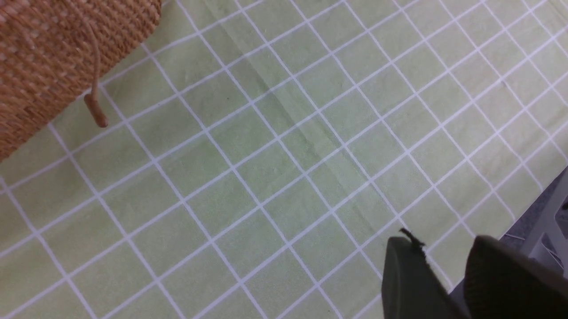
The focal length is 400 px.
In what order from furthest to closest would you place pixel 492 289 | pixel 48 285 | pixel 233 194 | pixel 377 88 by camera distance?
pixel 377 88 > pixel 233 194 > pixel 48 285 > pixel 492 289

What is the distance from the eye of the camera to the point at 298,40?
1.284ft

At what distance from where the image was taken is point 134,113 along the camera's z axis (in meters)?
0.33

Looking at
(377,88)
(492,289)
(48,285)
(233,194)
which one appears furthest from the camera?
(377,88)

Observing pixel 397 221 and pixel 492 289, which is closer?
pixel 492 289

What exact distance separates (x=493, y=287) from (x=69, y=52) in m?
0.28

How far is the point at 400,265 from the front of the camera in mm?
97

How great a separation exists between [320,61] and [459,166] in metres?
0.17

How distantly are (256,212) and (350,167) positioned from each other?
0.321 feet

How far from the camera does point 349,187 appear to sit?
14.11 inches

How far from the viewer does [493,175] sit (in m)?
0.40

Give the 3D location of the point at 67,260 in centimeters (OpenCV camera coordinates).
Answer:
(-15.5, 6.8, 28.5)

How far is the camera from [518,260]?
0.326ft

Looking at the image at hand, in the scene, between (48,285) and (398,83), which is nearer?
(48,285)

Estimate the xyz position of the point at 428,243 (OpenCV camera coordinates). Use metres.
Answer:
(0.127, 0.071, 0.361)

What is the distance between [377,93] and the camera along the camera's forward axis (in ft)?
1.30

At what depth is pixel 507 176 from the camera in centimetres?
40.4

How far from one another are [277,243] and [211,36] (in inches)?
7.67

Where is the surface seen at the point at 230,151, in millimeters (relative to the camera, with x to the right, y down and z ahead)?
(-48, -11, 339)

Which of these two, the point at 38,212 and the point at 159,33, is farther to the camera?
the point at 159,33

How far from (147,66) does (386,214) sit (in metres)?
0.24

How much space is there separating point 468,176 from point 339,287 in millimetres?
174

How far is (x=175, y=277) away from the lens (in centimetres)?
30.0
